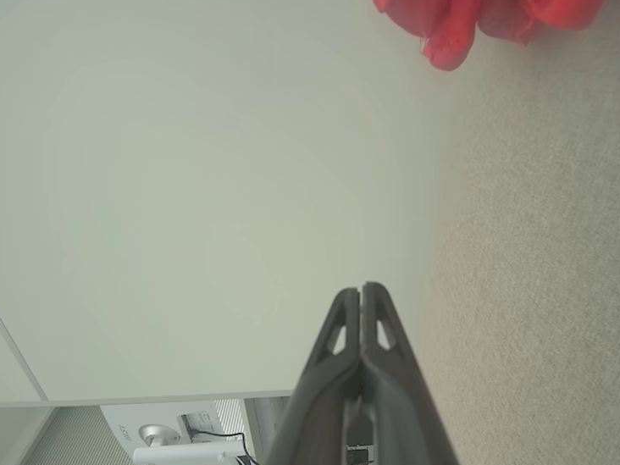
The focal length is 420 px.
Question: So is the point at column 325, row 285 further from the camera than 0.5 m, would you say? Yes or no?
Answer: yes

Question: Work out which of the point at column 8, row 118 and the point at column 15, row 354 is closer to the camera.
Answer: Of the two, the point at column 8, row 118 and the point at column 15, row 354, the one nearest the camera is the point at column 8, row 118.

Question: For this image, is the camera closer to the point at column 168, row 174 or not, when compared with the point at column 567, row 362? Yes or no?
Answer: no

